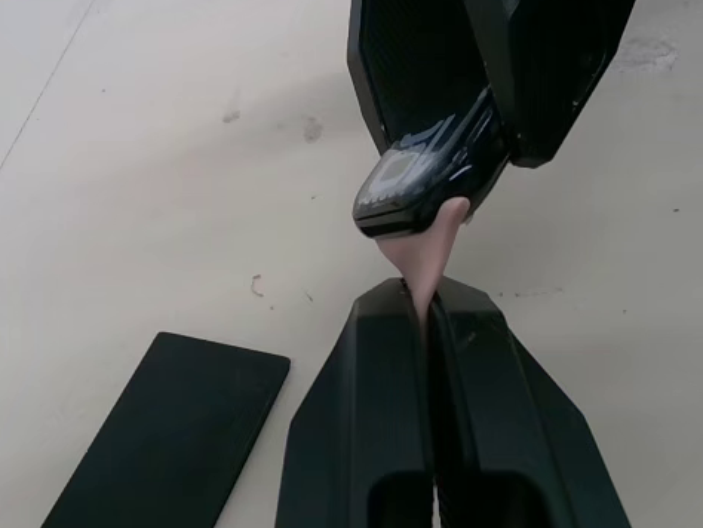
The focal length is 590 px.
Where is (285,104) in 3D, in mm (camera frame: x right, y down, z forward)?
(-32, -75, 273)

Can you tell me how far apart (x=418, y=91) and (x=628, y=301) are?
85mm

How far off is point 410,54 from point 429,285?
5.4 cm

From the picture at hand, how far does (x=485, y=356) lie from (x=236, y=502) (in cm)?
11.1

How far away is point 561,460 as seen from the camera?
0.062 m

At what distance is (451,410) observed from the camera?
67 mm

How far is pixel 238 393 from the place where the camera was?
17.5cm

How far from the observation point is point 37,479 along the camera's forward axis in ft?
0.617

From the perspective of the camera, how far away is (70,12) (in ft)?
1.612

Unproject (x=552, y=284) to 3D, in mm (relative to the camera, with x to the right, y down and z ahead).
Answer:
(57, 6, 165)

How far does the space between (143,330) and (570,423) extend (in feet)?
0.584

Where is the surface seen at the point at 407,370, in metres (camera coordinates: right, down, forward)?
(0.006, 0.012, 0.069)

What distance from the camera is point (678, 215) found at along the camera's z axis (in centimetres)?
16.5

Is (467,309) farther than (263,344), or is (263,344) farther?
(263,344)

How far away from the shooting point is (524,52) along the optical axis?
77 millimetres

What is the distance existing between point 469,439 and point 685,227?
0.435 feet

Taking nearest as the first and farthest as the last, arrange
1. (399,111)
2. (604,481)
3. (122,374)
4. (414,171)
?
(604,481) < (414,171) < (399,111) < (122,374)

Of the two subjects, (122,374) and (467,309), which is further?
(122,374)

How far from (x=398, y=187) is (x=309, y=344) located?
102 millimetres

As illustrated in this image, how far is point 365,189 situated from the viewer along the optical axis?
0.326ft

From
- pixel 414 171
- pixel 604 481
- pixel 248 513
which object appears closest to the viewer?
pixel 604 481

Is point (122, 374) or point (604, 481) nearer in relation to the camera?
point (604, 481)

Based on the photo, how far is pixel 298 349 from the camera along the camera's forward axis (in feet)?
0.599
